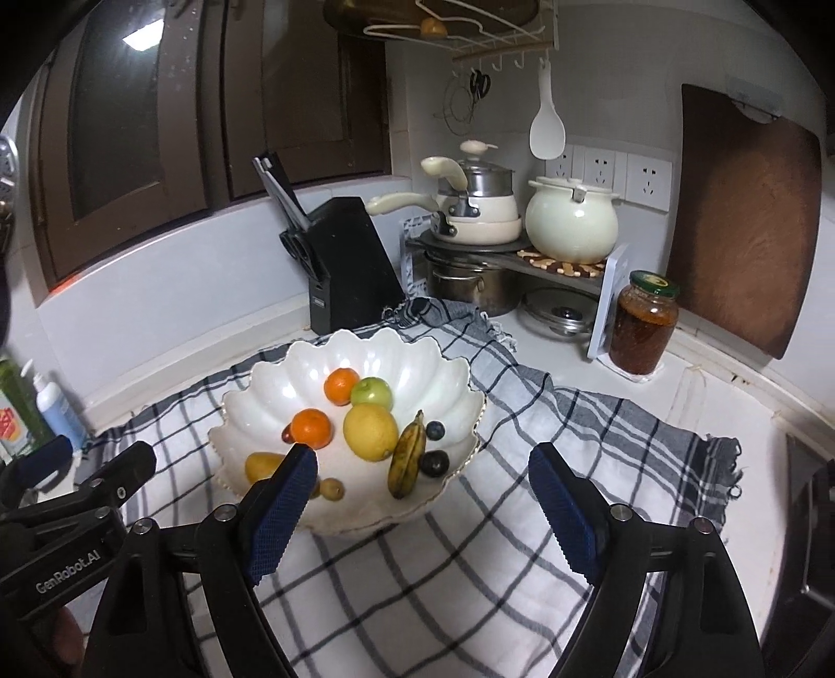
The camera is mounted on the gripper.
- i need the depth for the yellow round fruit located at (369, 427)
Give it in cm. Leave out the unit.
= 30
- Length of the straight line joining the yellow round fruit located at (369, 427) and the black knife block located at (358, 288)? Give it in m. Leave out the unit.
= 0.29
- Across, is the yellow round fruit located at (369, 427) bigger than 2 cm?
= yes
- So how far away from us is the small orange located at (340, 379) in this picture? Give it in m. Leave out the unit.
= 0.37
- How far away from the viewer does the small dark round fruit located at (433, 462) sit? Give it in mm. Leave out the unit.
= 282
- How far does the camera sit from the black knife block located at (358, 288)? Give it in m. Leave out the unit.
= 0.51
